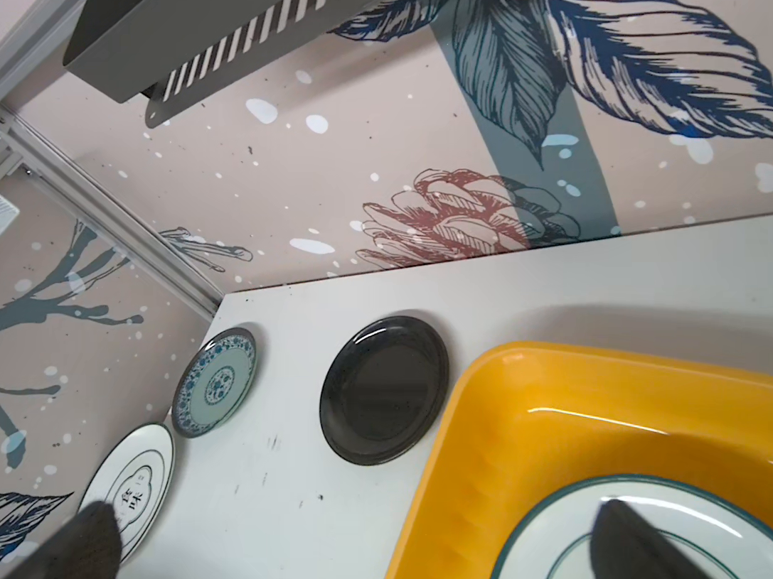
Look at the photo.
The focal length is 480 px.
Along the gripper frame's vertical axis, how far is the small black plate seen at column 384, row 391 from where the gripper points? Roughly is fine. The gripper should go 25 cm down.
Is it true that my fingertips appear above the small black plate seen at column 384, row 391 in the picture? No.
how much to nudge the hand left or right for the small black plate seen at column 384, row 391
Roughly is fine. Something like 3 cm to the right.
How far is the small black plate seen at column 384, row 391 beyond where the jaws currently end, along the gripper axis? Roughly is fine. About 32 cm.
